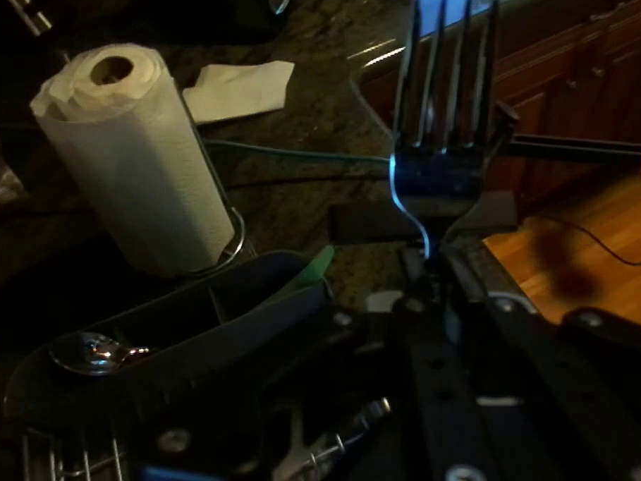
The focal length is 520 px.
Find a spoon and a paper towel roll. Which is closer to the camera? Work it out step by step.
Spoon: pixel (89, 354), depth ≈ 45.7 cm
Paper towel roll: pixel (139, 163), depth ≈ 51.4 cm
Compare the depths: 45.7 < 51.4
Closer to the camera: spoon
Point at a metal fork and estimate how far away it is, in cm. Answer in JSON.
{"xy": [441, 175], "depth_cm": 15.1}
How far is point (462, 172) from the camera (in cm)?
15.0
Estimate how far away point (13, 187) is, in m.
0.741
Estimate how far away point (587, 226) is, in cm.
161.4
